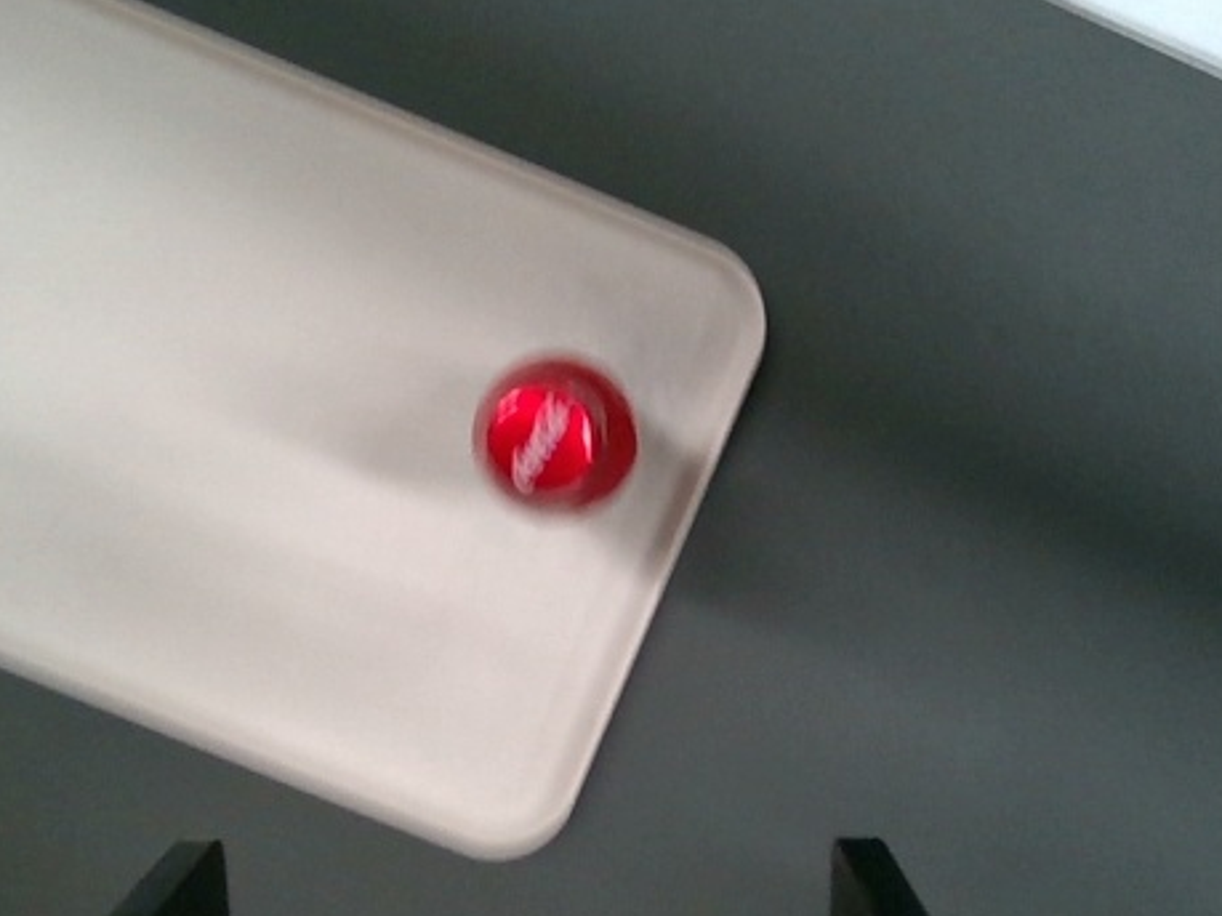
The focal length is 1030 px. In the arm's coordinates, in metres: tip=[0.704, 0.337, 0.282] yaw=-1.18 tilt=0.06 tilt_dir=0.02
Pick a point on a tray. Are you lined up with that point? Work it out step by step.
Tray: at (121, 376)
Where the gripper would land: (548, 586)
Error right in the image ≈ -0.174 m
Error up in the image ≈ 0.092 m
Image right, in the arm's axes = (cos(yaw), sin(yaw)) = (cos(-1.18), sin(-1.18)) = (0.381, -0.925)
Image up, in the arm's axes = (-sin(yaw), cos(yaw)) = (0.925, 0.381)
Move = error right * image right + error up * image up = -0.174 * (0.381, -0.925) + 0.092 * (0.925, 0.381) = (0.019, 0.196) m
Target = tip + move = (0.704, 0.337) + (0.019, 0.196) = (0.723, 0.533) m
Length of the move = sqrt(0.019^2 + 0.196^2) = 0.197 m
Lined up (within 0.02 m)? 0.197 >= 0.02, so no
